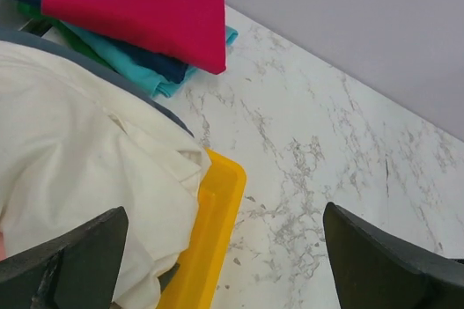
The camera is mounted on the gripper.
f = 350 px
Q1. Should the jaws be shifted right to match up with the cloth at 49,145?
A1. no

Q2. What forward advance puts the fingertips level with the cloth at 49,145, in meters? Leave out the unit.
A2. 0.088

